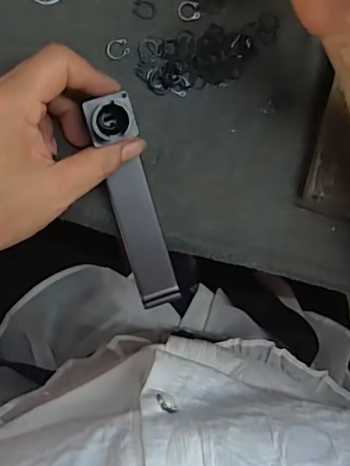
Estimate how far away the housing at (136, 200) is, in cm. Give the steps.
Endpoints: (103, 96), (163, 304)
Physical size: about 12.4 cm
Apparent size = sqrt((163 - 103)^2 + (304 - 96)^2) = 216 px
Focal length: about 500 px
Distance from the camera = focal length * physical size / apparent size = 500 * 12.4 / 216 = 28.7 cm
